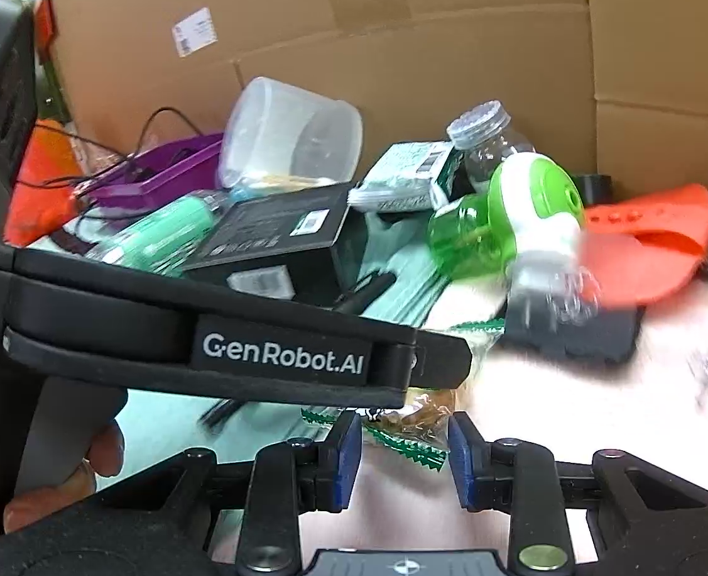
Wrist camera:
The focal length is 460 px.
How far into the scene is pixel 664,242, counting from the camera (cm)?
19.3 centimetres
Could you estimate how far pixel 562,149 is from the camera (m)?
0.284 metres
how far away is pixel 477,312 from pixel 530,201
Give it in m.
0.064 metres
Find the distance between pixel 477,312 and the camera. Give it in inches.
9.1 inches
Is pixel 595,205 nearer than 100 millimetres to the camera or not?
no
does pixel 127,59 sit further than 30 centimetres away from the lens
yes
